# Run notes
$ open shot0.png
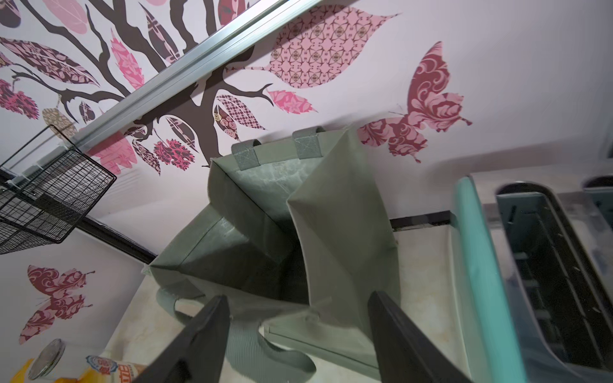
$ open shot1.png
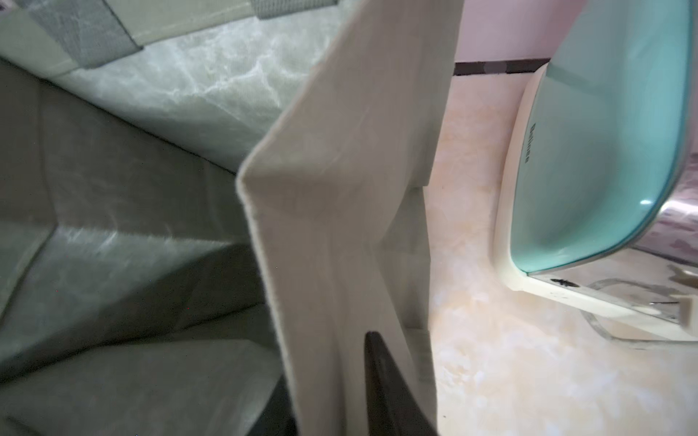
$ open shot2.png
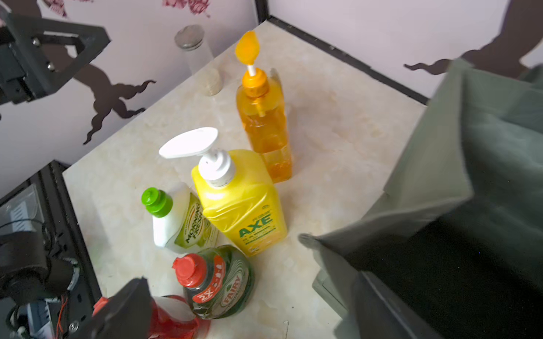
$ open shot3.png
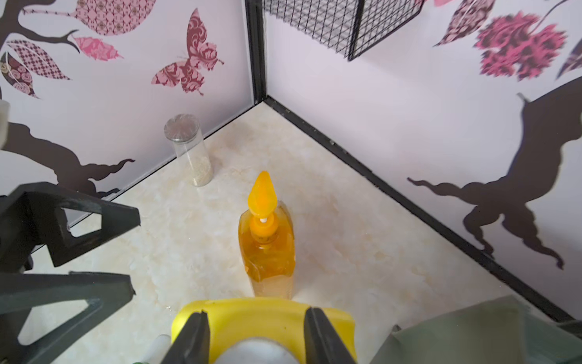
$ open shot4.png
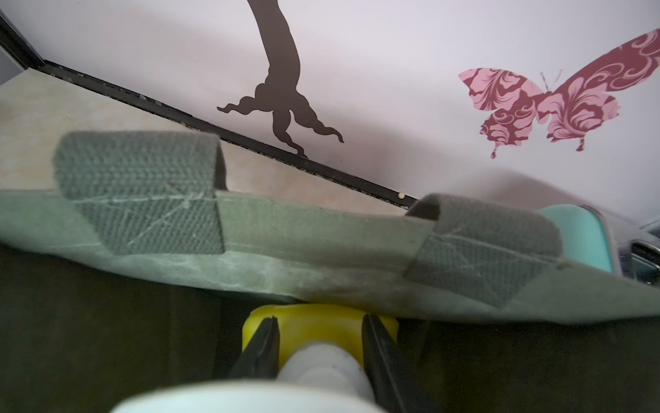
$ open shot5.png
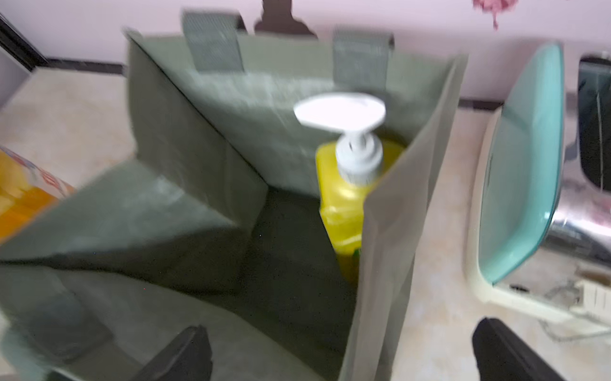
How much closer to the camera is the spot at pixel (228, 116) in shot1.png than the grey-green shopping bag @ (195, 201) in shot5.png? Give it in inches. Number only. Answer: 4.9
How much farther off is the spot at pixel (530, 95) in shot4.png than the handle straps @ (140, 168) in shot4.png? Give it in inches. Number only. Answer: 8.3
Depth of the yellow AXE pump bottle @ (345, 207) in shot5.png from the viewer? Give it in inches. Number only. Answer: 9.8
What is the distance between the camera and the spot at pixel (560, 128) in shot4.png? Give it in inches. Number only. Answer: 11.4
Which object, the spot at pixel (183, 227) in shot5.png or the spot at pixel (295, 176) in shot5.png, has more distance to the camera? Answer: spot at pixel (295, 176) in shot5.png
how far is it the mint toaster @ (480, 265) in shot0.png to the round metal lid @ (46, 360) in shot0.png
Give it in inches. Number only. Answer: 31.8
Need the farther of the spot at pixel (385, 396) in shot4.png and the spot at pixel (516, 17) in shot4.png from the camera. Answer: spot at pixel (516, 17) in shot4.png
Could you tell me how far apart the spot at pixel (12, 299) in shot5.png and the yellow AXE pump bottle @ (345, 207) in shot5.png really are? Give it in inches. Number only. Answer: 8.1
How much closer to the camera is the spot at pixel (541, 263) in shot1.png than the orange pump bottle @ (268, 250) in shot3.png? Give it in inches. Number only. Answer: 4.1
